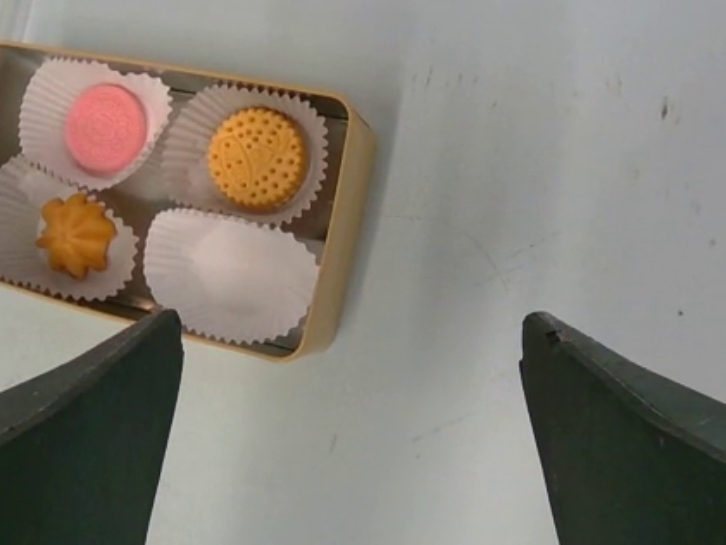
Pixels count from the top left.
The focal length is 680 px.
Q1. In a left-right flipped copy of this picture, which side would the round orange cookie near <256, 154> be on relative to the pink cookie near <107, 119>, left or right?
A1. left

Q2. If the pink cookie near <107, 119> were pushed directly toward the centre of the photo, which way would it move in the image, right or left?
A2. right

